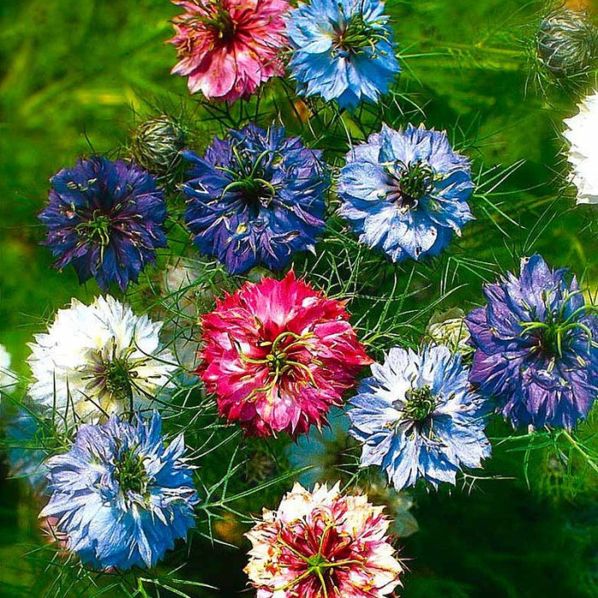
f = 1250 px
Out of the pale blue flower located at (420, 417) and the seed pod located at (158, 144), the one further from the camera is the seed pod.
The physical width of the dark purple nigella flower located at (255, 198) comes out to four centimetres.
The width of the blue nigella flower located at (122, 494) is four centimetres.
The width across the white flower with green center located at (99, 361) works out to four centimetres.
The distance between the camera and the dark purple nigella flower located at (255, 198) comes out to thirty-four centimetres.
